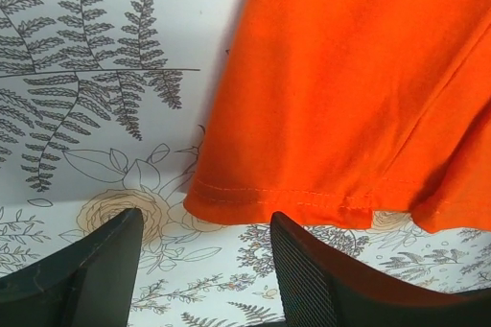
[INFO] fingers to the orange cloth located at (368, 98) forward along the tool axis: 35 millimeters
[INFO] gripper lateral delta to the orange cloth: 65 millimeters right
